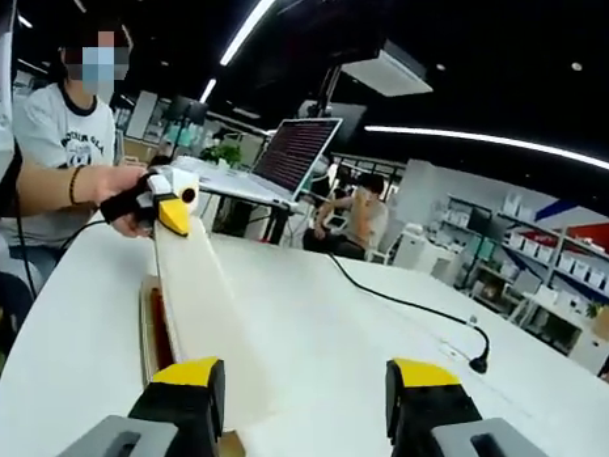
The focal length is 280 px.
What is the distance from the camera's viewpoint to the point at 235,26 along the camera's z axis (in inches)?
121.99

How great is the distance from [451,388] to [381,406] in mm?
201

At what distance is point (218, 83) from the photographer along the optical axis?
14.608ft

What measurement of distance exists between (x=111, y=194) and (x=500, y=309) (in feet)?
15.059

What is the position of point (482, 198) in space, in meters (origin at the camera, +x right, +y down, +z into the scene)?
(3.233, -0.577, 4.267)

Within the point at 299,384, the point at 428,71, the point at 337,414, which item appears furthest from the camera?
the point at 428,71

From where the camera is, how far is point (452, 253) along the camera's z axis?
3410mm

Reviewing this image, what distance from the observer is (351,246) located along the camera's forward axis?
2.160m

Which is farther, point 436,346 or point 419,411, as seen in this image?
point 436,346

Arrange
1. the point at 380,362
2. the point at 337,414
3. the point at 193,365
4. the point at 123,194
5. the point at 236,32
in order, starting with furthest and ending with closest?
1. the point at 236,32
2. the point at 380,362
3. the point at 123,194
4. the point at 337,414
5. the point at 193,365

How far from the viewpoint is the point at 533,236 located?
3334mm

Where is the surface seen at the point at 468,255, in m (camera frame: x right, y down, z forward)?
(2.440, 0.392, 3.598)

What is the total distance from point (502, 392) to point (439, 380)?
38.8 cm

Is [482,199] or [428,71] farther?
[482,199]

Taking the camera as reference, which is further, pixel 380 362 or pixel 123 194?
pixel 380 362

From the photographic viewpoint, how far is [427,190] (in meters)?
5.129

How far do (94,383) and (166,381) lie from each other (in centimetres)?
13.3

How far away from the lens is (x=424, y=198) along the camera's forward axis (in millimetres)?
5146

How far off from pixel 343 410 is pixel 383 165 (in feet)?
19.162

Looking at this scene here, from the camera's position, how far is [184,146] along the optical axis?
11.990ft

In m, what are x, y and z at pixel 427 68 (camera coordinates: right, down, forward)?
(1.423, -1.880, 2.606)

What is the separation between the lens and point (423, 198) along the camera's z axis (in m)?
5.161

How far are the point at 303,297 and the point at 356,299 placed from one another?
5.19 inches
